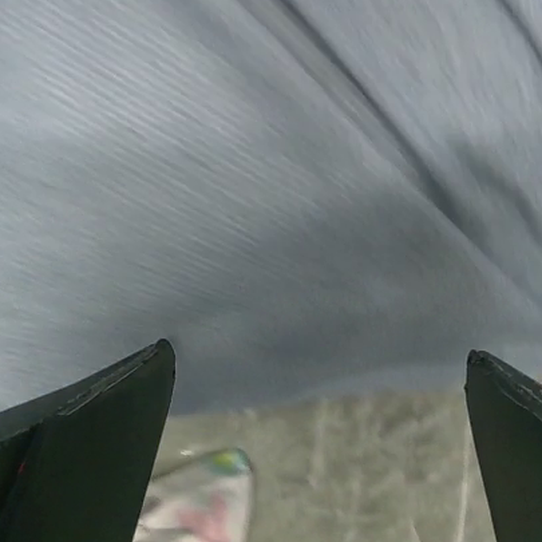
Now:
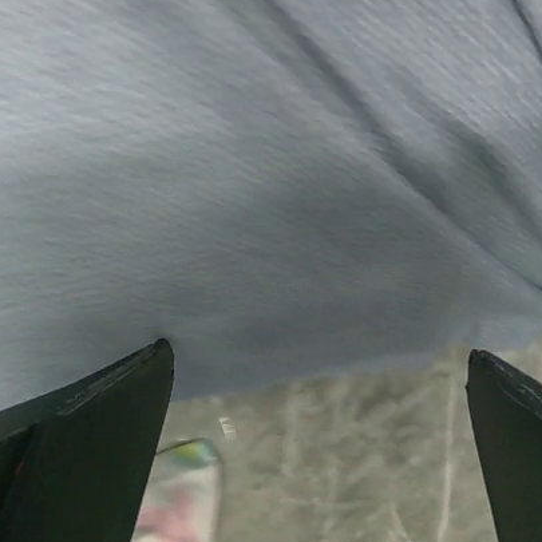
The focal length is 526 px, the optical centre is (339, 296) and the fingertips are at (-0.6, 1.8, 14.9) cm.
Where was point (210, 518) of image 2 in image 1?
[242, 524]
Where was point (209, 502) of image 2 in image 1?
[241, 508]
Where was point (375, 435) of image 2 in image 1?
[396, 452]
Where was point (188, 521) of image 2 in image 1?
[222, 525]
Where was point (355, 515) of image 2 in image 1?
[375, 528]
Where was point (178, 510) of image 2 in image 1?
[215, 514]
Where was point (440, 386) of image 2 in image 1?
[460, 407]
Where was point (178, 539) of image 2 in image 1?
out of view
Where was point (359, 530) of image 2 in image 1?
out of view
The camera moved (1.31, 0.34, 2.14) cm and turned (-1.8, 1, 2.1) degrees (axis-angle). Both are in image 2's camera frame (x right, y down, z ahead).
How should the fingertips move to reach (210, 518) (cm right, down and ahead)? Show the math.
In image 1: (242, 524)
Lens distortion: small
Without the rotation = (242, 524) rotated by (1.8, -1, -2.1) degrees = (242, 509)
Shift in x = 242 - 210 = 32 px
Pixels from centre = 242 - 339 = -97 px
Depth = (focal length * move right - pixels from centre * move ahead) / shift = (526 * 1.31 - (-97) * 2.14) / 32 = (689.06 - (-207.58)) / 32 = 896.64 / 32 = 28.0 cm
Right of the camera = (x - centre x) * depth / focal length = (210 - 339) * 28.0 / 526 = -6.9 cm
Down from the camera = (y - centre y) * depth / focal length = (518 - 296) * 28.0 / 526 = 11.8 cm
Offset = (right, down, depth) - fingertips = (-6.9, 11.8, 28.0) - (-0.6, 1.8, 14.9) = (-6.3, 10.0, 13.1) cm
Between the fingers? no
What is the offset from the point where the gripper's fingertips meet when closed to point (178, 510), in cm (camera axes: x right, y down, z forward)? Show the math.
In image 1: (215, 514)
Lens distortion: small
Without the rotation = (215, 514) rotated by (1.8, -1, -2.1) degrees = (215, 500)
Shift in x = 215 - 178 = 37 px
Pixels from centre = 215 - 339 = -124 px
Depth = (focal length * move right - pixels from centre * move ahead) / shift = (526 * 1.31 - (-124) * 2.14) / 37 = (689.06 - (-265.36)) / 37 = 954.42 / 37 = 25.8 cm
Right of the camera = (x - centre x) * depth / focal length = (178 - 339) * 25.8 / 526 = -7.9 cm
Down from the camera = (y - centre y) * depth / focal length = (510 - 296) * 25.8 / 526 = 10.5 cm
Offset = (right, down, depth) - fingertips = (-7.9, 10.5, 25.8) - (-0.6, 1.8, 14.9) = (-7.3, 8.7, 10.9) cm
Between the fingers? no
